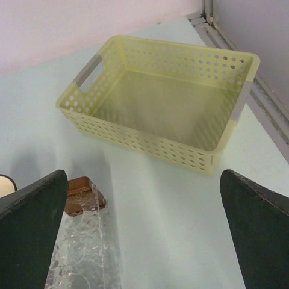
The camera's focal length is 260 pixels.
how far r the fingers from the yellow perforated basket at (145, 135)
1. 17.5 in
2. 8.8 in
2. 8.8 in
